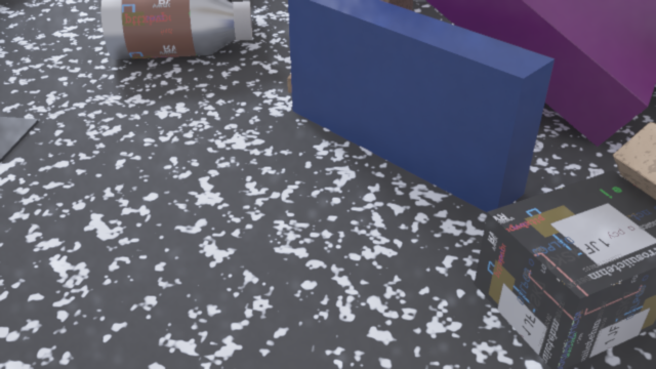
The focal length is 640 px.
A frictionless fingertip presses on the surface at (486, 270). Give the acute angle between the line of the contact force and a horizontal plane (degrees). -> 0°
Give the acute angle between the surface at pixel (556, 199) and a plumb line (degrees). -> 90°
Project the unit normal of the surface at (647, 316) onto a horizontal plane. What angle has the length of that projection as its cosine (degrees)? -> 0°
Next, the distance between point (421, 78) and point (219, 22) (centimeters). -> 21.0 cm
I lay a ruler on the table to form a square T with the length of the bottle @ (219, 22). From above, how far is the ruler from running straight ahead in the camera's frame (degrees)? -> 6°
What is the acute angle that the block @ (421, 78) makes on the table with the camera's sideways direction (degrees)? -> 45°
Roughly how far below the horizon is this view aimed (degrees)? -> 37°
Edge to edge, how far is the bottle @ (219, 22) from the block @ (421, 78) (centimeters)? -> 8.6 cm
